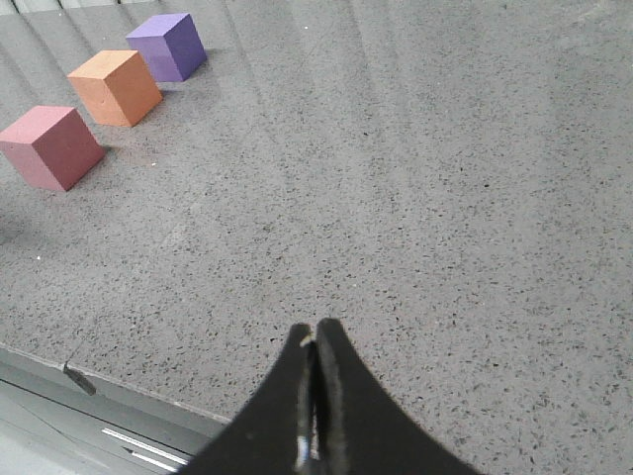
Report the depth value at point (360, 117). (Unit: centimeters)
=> About 46.3 centimeters.
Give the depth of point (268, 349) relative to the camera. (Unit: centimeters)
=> 30.3 centimeters, roughly.
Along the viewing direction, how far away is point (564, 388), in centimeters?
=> Roughly 24.7 centimeters.
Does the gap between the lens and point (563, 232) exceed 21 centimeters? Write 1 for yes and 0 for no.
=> 1
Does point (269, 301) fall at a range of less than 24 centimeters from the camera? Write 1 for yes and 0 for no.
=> 0
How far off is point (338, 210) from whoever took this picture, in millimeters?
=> I'd say 378 millimeters.
